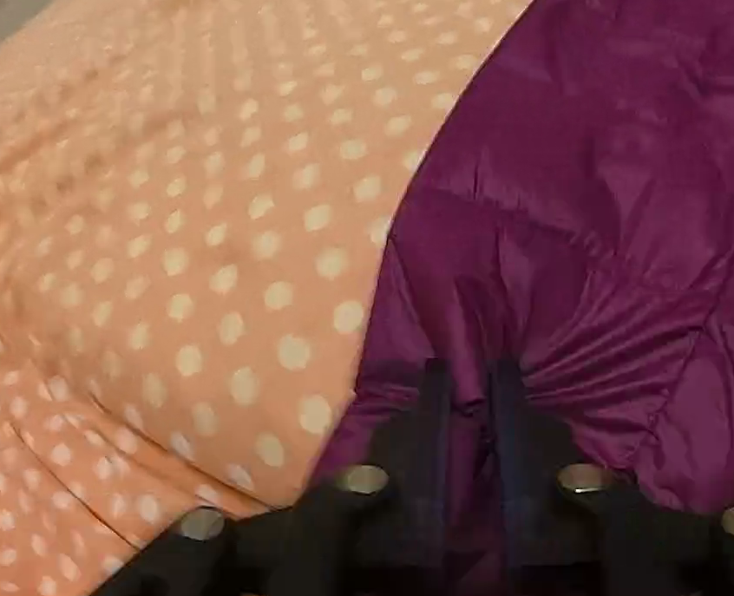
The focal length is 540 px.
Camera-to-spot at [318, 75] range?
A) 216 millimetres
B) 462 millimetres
A
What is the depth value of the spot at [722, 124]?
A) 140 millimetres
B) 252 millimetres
A
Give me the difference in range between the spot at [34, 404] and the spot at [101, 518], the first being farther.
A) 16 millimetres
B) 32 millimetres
B
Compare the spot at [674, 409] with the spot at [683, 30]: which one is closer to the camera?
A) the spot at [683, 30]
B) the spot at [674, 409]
B
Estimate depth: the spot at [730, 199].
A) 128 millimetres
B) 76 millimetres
A
